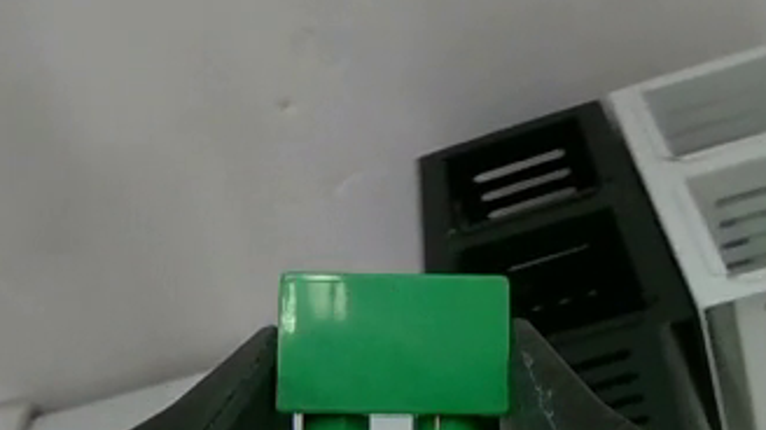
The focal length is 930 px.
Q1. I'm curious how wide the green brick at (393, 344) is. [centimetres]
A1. 1.9 cm

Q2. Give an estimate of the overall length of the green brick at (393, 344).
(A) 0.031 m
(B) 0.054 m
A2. A

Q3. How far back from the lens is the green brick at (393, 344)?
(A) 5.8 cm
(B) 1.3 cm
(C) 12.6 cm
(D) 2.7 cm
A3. C

